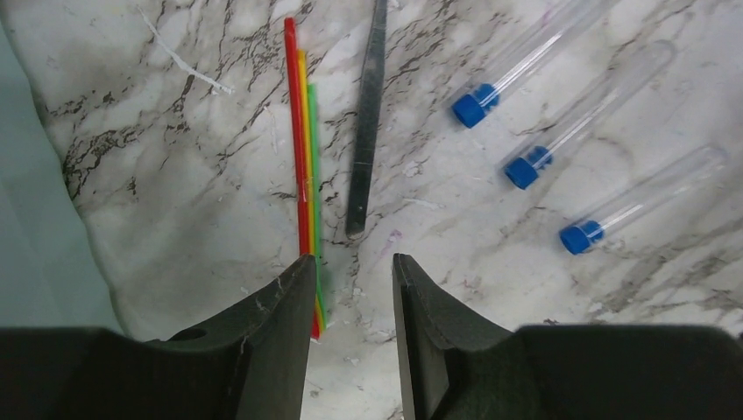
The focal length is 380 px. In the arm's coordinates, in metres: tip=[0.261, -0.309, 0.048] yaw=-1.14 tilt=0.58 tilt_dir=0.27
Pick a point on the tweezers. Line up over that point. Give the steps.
Tweezers: at (366, 131)
Spot straight below the gripper: (352, 234)
Error right in the picture ≈ 0.006 m
Error up in the picture ≈ 0.048 m
Picture right, in the arm's axes = (cos(yaw), sin(yaw)) = (cos(-1.14), sin(-1.14)) = (0.418, -0.909)
Picture up, in the arm's axes = (-sin(yaw), cos(yaw)) = (0.909, 0.418)
Move = error right · picture right + error up · picture up = 0.006 · (0.418, -0.909) + 0.048 · (0.909, 0.418) = (0.046, 0.015) m
Goal = tip + move = (0.261, -0.309) + (0.046, 0.015) = (0.307, -0.294) m
Distance to move = √(0.046² + 0.015²) = 0.048 m
Lined up before the move (within 0.02 m)? 0.048 ≥ 0.02, so no
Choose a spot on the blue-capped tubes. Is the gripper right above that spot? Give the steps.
Blue-capped tubes: at (588, 118)
Spot straight below the gripper: (352, 234)
Error right in the picture ≈ 0.108 m
Error up in the picture ≈ 0.053 m
Picture right, in the arm's axes = (cos(yaw), sin(yaw)) = (cos(-1.14), sin(-1.14)) = (0.418, -0.909)
Picture up, in the arm's axes = (-sin(yaw), cos(yaw)) = (0.909, 0.418)
Move = error right · picture right + error up · picture up = 0.108 · (0.418, -0.909) + 0.053 · (0.909, 0.418) = (0.093, -0.076) m
Goal = tip + move = (0.261, -0.309) + (0.093, -0.076) = (0.354, -0.385) m
Distance to move = √(0.093² + (-0.076)²) = 0.120 m
Lined up (within 0.02 m)? 0.120 ≥ 0.02, so no
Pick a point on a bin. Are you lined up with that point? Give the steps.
Bin: at (35, 227)
Spot straight below the gripper: (352, 234)
Error right in the picture ≈ -0.108 m
Error up in the picture ≈ 0.020 m
Picture right, in the arm's axes = (cos(yaw), sin(yaw)) = (cos(-1.14), sin(-1.14)) = (0.418, -0.909)
Picture up, in the arm's axes = (-sin(yaw), cos(yaw)) = (0.909, 0.418)
Move = error right · picture right + error up · picture up = -0.108 · (0.418, -0.909) + 0.020 · (0.909, 0.418) = (-0.027, 0.107) m
Goal = tip + move = (0.261, -0.309) + (-0.027, 0.107) = (0.234, -0.202) m
Distance to move = √((-0.027)² + 0.107²) = 0.110 m
Lined up (within 0.02 m)? 0.110 ≥ 0.02, so no
